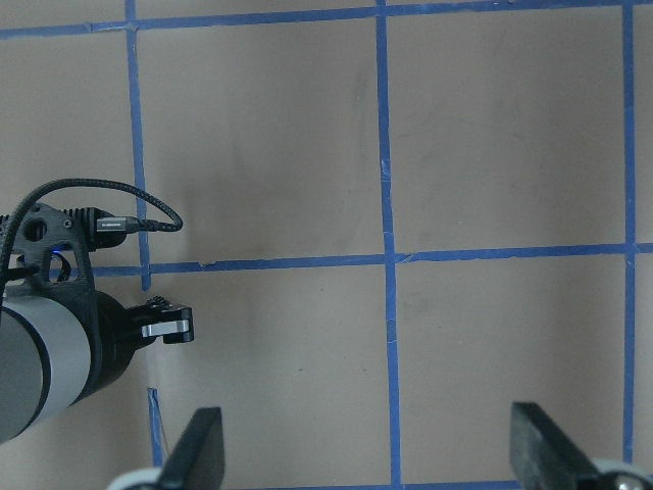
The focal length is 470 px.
Estimate the distance between the camera and the spot at pixel x=232, y=78.
a. 460mm b. 1009mm
-> a.
What's the distance to the spot at pixel x=578, y=192 from the camera position?
a. 464mm b. 1717mm c. 241mm d. 892mm
-> a.
What depth would a depth sensor at the camera report for the spot at pixel x=244, y=96?
a. 461mm b. 805mm c. 265mm
-> a.
distance from the spot at pixel x=578, y=192 to the spot at pixel x=68, y=352?
a. 451mm b. 239mm c. 852mm d. 126mm
-> a.
quick check: the spot at pixel x=95, y=27 or the spot at pixel x=68, y=352 closer to cam?
a. the spot at pixel x=68, y=352 b. the spot at pixel x=95, y=27
-> a.
What's the distance to the spot at pixel x=554, y=456 from the camera position?
a. 61mm b. 117mm
-> b.
How far from the spot at pixel x=232, y=78 is the spot at pixel x=554, y=456?
a. 215mm b. 107mm c. 431mm
-> c.
What distance is the spot at pixel x=596, y=300 from the camera at?
a. 472mm b. 179mm c. 290mm
-> a.
